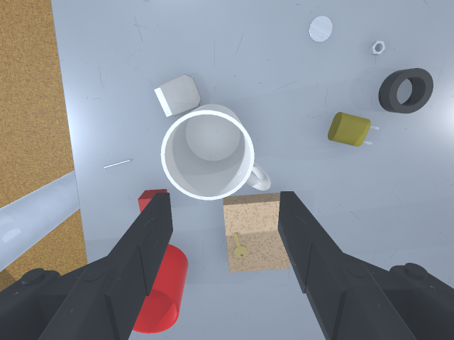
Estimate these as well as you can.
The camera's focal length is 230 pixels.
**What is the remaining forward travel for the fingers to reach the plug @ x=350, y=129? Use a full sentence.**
The forward offset of the plug @ x=350, y=129 from the gripper's fingertips along the approach axis is 16 centimeters.

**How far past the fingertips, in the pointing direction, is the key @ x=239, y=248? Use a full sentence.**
In the gripper's forward direction, the gap from the tips to the key @ x=239, y=248 measures 15 centimeters.

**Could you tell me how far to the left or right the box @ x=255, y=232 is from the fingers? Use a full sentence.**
The lateral move that lines the hand up with the box @ x=255, y=232 is 4 centimeters to the right.

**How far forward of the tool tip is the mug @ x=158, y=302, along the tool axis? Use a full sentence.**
For the fingertips to be even with the mug @ x=158, y=302, the arm must advance 14 centimeters.

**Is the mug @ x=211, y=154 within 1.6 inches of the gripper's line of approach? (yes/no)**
yes

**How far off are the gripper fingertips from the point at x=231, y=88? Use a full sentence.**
Distance from the claw tips to the point at x=231, y=88 is estimated at 19 centimeters.

